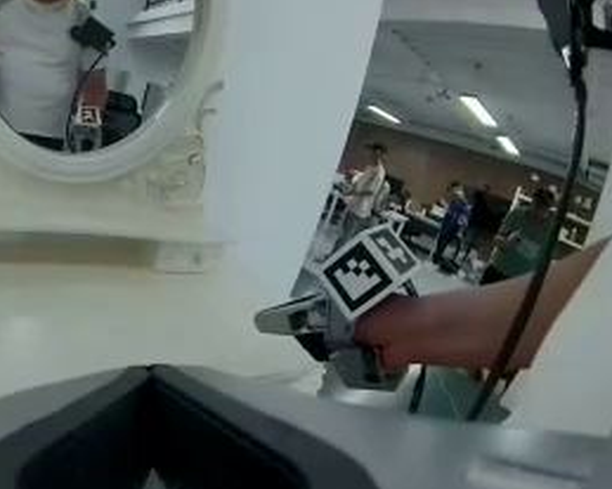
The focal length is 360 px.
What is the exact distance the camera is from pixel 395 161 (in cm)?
641.7

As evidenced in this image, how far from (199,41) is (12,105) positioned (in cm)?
38.0

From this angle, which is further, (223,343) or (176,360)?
(223,343)

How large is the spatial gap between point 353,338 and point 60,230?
1.422 ft

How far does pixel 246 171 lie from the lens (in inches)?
33.79

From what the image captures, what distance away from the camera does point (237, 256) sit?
96.7 cm

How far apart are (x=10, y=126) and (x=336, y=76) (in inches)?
33.80

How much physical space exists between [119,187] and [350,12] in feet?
2.656

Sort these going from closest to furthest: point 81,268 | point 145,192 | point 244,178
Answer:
point 81,268 → point 145,192 → point 244,178

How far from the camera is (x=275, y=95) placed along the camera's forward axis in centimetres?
83.3

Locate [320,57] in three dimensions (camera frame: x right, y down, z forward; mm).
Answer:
(66, -479, 914)

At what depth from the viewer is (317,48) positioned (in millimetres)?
892

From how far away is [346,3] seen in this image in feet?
3.018

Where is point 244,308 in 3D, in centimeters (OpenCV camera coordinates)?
(-11.0, 12.2, 68.3)

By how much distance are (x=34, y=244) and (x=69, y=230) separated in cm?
12.6

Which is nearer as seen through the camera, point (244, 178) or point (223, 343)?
point (223, 343)

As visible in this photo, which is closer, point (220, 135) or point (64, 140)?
point (64, 140)

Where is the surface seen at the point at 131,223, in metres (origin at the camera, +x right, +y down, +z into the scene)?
(-0.308, -0.035, 0.592)

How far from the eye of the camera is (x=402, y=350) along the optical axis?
1.319 feet

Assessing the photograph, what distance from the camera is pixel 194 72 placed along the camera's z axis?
0.625 meters

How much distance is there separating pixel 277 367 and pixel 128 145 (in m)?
0.471

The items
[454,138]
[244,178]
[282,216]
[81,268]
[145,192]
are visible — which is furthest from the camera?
[454,138]

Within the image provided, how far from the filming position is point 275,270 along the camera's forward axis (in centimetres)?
114.4
